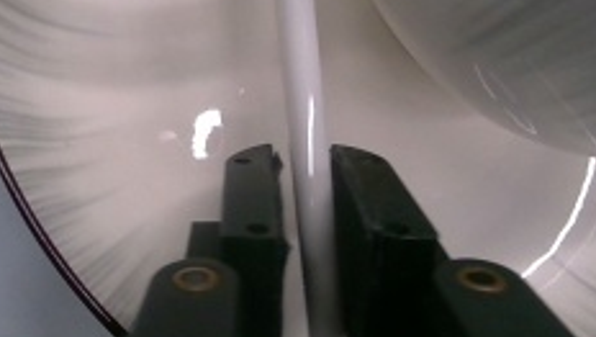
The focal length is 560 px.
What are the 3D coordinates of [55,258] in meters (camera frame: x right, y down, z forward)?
(-0.035, 0.013, 0.077)

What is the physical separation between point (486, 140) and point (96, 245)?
96 millimetres

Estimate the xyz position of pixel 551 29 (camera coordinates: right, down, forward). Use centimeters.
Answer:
(3.2, -1.8, 7.5)

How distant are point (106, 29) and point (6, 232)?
0.045m

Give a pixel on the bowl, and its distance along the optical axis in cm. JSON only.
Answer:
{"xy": [587, 19], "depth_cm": 7.0}

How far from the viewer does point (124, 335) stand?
2.90 inches

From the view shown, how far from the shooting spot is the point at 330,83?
128mm

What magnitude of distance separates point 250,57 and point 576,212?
8.8 cm

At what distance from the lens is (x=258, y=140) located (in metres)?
0.119

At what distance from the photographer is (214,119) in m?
0.116

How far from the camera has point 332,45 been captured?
0.425ft

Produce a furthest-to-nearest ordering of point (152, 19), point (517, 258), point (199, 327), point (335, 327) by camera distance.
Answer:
1. point (517, 258)
2. point (152, 19)
3. point (335, 327)
4. point (199, 327)

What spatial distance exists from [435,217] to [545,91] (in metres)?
0.051

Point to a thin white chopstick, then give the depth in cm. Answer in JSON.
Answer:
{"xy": [306, 171], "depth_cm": 9.6}

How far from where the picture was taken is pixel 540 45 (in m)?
0.077

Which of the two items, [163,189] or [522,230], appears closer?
[163,189]

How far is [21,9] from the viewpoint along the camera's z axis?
93 millimetres

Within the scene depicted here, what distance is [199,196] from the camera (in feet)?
0.358

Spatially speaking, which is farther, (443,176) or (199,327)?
(443,176)
